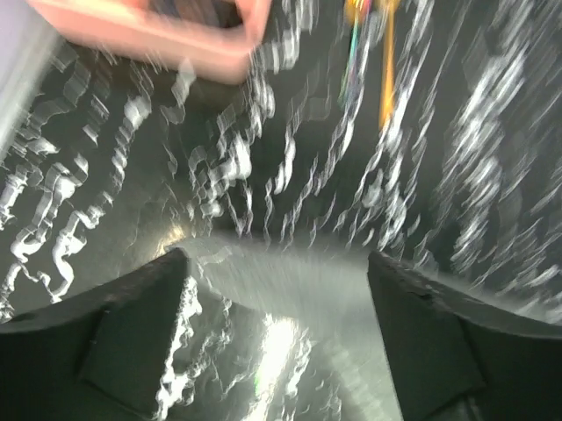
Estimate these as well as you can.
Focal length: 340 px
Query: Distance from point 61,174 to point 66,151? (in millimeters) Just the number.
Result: 26
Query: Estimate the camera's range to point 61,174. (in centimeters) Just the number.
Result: 36.3
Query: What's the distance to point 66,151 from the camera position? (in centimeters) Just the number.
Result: 36.5
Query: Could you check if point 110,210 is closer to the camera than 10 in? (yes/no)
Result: No.
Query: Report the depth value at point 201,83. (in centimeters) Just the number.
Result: 38.9
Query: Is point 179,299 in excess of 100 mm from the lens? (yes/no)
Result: Yes.
